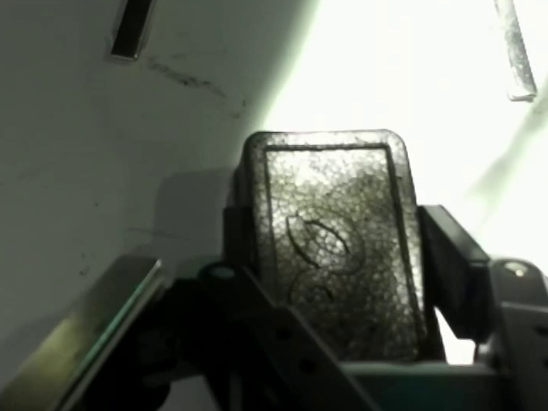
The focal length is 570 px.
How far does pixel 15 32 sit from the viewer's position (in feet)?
0.677

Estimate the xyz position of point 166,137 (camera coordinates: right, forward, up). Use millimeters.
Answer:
(-38, 197, 24)

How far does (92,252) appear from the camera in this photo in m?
0.184

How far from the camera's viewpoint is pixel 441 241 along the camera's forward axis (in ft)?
0.501

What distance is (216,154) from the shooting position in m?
0.196

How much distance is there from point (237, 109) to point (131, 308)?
11.0 cm

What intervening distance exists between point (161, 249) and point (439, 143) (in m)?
0.103

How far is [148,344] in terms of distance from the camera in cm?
11.3

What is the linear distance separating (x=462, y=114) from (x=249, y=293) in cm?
12.7

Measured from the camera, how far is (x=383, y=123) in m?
0.203

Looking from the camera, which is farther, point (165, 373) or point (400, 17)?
point (400, 17)

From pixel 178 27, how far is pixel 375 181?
0.101m

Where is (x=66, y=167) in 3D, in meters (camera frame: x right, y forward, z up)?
(-0.072, 0.192, 0.013)

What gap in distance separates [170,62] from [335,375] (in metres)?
0.150

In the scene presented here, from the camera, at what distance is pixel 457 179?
7.83 inches

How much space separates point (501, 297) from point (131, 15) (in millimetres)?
164

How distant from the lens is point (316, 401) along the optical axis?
8.0 centimetres

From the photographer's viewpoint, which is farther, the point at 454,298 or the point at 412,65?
the point at 412,65

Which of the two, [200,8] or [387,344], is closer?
[387,344]

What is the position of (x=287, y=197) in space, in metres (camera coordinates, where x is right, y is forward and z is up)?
(0.003, 0.158, 0.002)

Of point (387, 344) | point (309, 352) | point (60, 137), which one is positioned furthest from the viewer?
point (60, 137)

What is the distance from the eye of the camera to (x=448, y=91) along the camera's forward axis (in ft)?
0.683

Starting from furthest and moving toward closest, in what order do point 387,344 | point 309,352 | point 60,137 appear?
point 60,137
point 387,344
point 309,352
